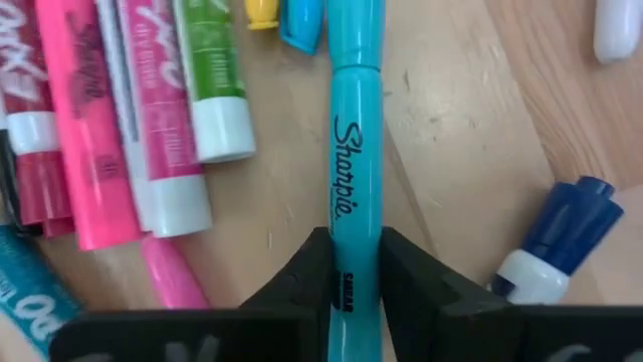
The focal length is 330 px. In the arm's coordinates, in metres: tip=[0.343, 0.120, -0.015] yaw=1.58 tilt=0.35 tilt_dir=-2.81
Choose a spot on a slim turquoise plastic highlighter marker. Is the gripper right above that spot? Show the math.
Slim turquoise plastic highlighter marker: at (354, 151)
Spot straight below the gripper: (354, 238)
Error right in the image ~ 0.000 m
Error up in the image ~ 0.028 m
Image right, in the arm's axes = (cos(yaw), sin(yaw)) = (cos(1.58), sin(1.58)) = (-0.009, 1.000)
Image up, in the arm's axes = (-sin(yaw), cos(yaw)) = (-1.000, -0.009)
Move = error right * image right + error up * image up = 0.000 * (-0.009, 1.000) + 0.028 * (-1.000, -0.009) = (-0.028, 0.000) m
Goal = tip + move = (0.343, 0.120) + (-0.028, 0.000) = (0.315, 0.120) m
Distance to move = sqrt((-0.028)**2 + 0.000**2) = 0.028 m
Lined up (within 0.02 m)? 0.028 >= 0.02, so no
